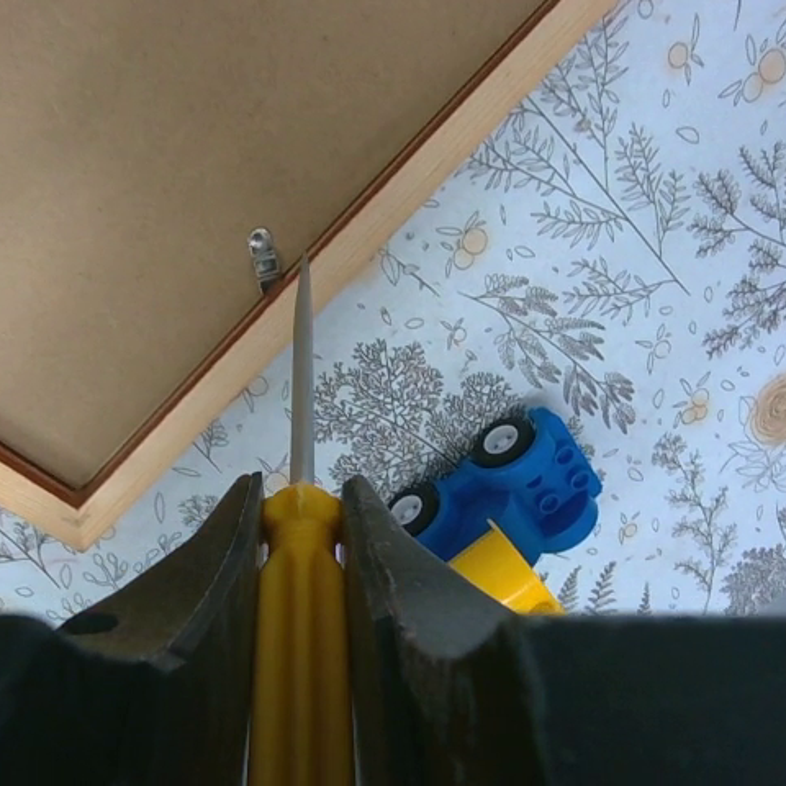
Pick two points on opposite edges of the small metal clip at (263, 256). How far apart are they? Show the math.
Actual size: about 1.9 cm
Endpoints: (256, 228), (271, 283)
Size in pixels = sqrt((271 - 256)^2 + (283 - 228)^2) = 57 px
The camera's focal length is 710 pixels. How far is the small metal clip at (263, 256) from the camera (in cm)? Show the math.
Distance from the camera = focal length * actual size / size in pixels = 710 * 1.9 / 57 = 23.7 cm
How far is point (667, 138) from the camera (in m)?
0.265
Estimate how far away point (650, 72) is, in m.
0.253
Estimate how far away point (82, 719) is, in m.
0.037
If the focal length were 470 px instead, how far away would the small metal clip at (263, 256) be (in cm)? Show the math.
Distance from the camera = focal length * actual size / size in pixels = 470 * 1.9 / 57 = 15.7 cm
